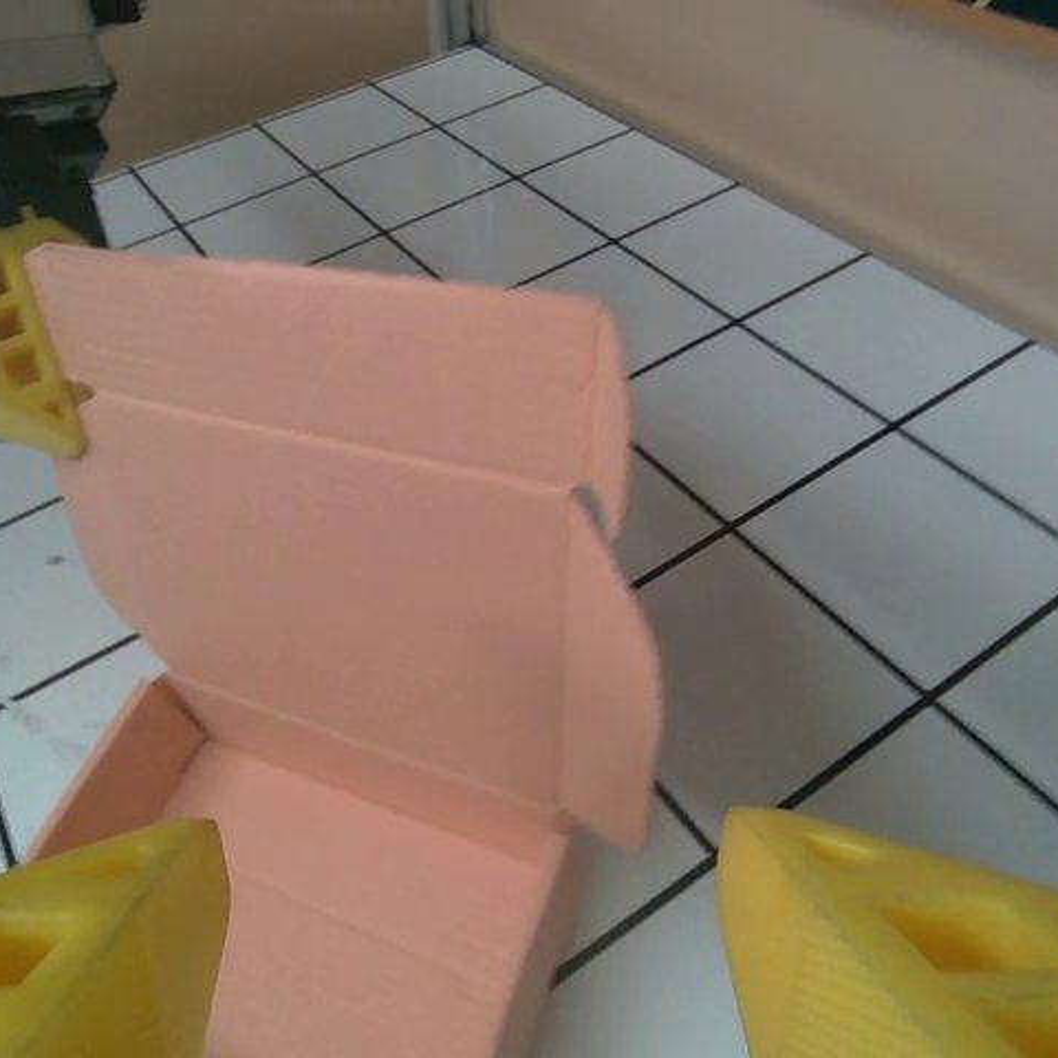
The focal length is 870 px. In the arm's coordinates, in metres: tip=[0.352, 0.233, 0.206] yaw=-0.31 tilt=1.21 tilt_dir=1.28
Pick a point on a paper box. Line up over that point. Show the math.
Paper box: at (344, 494)
Going straight down, the gripper lands: below the picture
Gap right in the picture ≈ -0.029 m
Gap up in the picture ≈ 0.109 m
Picture right, in the arm's axes = (cos(yaw), sin(yaw)) = (cos(-0.31), sin(-0.31)) = (0.952, -0.305)
Picture up, in the arm's axes = (-sin(yaw), cos(yaw)) = (0.305, 0.952)
Move = gap right × picture right + gap up × picture up = -0.029 × (0.952, -0.305) + 0.109 × (0.305, 0.952) = (0.006, 0.113) m
Goal = tip + move = (0.352, 0.233) + (0.006, 0.113) = (0.358, 0.346) m
Length of the move = √(0.006² + 0.113²) = 0.113 m
Lined up to begin with (within 0.02 m)? 0.113 ≥ 0.02, so no
